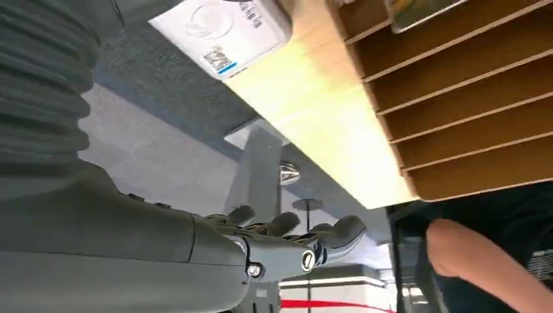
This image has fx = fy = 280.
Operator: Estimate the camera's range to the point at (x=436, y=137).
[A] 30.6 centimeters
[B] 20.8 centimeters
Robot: [B]
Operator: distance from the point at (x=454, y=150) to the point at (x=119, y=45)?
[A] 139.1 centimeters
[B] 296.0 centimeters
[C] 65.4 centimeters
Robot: [A]
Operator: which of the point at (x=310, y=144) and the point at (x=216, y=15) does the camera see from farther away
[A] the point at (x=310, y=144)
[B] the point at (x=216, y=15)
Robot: [A]
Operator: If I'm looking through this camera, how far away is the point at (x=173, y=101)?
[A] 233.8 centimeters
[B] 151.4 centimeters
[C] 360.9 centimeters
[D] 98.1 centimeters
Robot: [B]
